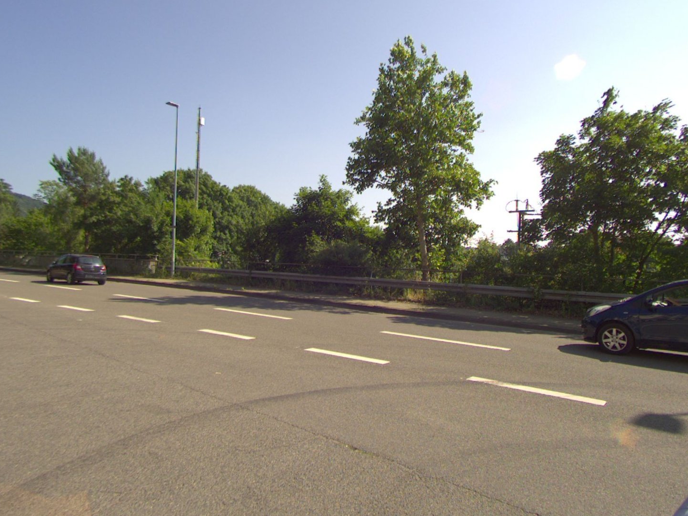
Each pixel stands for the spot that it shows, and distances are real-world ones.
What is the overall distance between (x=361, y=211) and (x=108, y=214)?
62.7 feet

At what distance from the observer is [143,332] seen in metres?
8.91

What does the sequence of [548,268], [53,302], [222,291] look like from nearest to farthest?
[53,302] → [548,268] → [222,291]

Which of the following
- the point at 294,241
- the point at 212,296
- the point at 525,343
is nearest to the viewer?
the point at 525,343

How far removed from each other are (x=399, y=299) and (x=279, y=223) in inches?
327

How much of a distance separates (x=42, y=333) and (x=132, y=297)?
8899 millimetres

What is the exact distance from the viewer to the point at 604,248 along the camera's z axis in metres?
16.9

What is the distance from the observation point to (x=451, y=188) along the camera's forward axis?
1991 cm

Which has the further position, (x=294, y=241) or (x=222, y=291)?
(x=294, y=241)

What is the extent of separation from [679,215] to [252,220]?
18.9m

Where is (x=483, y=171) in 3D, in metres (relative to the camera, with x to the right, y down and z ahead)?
(5.16, -3.08, 17.70)

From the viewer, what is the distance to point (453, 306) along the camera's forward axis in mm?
16417

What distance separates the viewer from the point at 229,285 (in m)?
23.3

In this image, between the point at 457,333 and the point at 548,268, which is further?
the point at 548,268

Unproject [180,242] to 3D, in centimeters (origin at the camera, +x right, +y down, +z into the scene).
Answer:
(-1019, -96, 2909)

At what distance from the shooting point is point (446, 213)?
2224cm

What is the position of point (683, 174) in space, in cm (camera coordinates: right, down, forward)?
(997, -235, 1421)

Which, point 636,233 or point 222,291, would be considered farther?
point 222,291

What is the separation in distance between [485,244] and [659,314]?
891 centimetres

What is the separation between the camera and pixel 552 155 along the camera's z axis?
16.2m

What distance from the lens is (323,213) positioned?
75.2ft

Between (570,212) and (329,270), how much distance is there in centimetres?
1013

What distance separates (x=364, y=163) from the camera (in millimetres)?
18115
